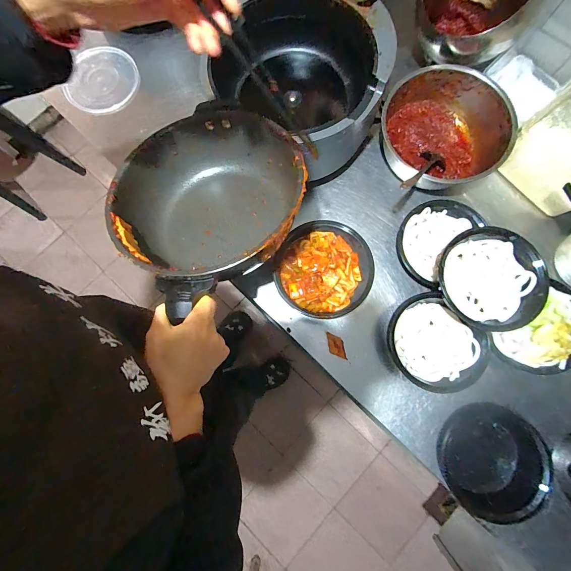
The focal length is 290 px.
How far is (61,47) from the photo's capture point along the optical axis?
25.6 centimetres

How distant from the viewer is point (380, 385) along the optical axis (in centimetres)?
55.3

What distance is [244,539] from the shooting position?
1.30 metres

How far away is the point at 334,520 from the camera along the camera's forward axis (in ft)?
4.37

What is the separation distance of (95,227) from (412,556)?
85.14 inches

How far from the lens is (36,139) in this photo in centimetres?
160.1

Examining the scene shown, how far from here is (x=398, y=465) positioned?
4.286ft

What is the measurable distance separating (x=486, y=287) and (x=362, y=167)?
34.2cm

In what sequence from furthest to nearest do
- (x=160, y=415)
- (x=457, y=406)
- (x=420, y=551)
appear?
(x=420, y=551) → (x=457, y=406) → (x=160, y=415)

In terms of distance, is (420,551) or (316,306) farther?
(420,551)

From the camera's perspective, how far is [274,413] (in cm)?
140.4

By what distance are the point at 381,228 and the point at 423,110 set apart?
283mm

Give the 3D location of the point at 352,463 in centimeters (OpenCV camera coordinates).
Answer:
(31.0, 81.8, 134.8)

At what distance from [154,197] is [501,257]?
614mm

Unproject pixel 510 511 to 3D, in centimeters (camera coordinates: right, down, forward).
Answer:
(36.5, 36.6, 47.6)

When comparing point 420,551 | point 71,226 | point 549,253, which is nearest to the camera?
point 549,253

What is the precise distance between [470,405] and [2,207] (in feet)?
6.89

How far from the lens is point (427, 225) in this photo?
0.57 m

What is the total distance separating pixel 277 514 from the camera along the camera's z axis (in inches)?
53.18

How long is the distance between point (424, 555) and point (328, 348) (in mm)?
1317

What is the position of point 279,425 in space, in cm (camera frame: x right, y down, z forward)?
(-3.0, 67.0, 140.4)

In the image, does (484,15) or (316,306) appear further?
(484,15)

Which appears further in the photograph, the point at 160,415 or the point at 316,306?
the point at 316,306
